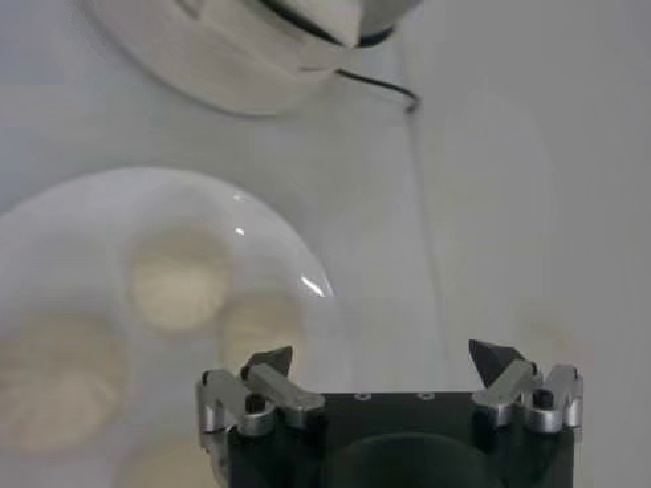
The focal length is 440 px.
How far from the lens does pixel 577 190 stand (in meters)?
0.475

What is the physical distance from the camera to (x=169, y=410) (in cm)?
33.7

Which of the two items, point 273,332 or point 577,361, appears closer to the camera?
point 273,332

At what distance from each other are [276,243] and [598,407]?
0.374 metres

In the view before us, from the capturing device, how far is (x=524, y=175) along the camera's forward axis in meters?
0.525

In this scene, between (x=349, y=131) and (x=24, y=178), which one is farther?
(x=349, y=131)

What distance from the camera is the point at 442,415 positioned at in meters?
0.147

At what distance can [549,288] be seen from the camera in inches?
19.03

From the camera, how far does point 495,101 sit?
1.874 feet

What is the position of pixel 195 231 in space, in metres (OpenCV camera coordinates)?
(-0.110, -0.011, 0.385)

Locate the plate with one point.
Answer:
[94, 212]

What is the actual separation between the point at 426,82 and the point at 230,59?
0.398 meters

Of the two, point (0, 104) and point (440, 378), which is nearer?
point (0, 104)

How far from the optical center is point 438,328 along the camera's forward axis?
1.878 ft

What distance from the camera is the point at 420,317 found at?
554 mm

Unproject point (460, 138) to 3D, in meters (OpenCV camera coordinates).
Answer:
(0.192, -0.149, 0.605)

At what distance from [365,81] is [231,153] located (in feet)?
0.881

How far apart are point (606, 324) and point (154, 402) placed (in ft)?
1.430

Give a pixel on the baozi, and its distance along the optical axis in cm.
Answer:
(179,280), 36.9 cm
